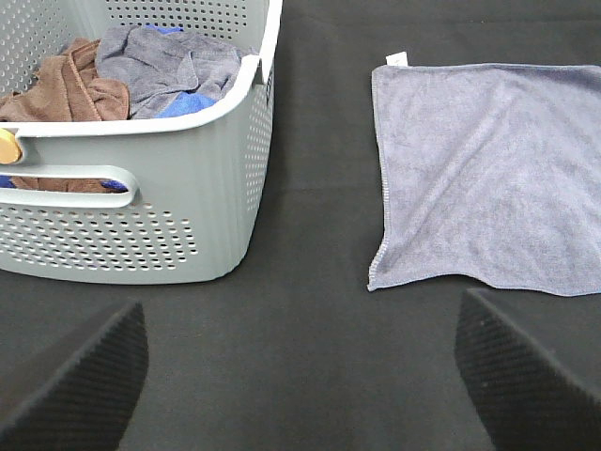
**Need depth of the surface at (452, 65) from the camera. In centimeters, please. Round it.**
62

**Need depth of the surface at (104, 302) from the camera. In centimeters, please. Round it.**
39

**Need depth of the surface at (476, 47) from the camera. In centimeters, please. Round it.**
64

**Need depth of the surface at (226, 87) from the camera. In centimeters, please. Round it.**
47

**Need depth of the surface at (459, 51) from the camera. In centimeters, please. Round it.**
64

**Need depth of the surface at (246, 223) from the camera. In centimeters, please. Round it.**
39

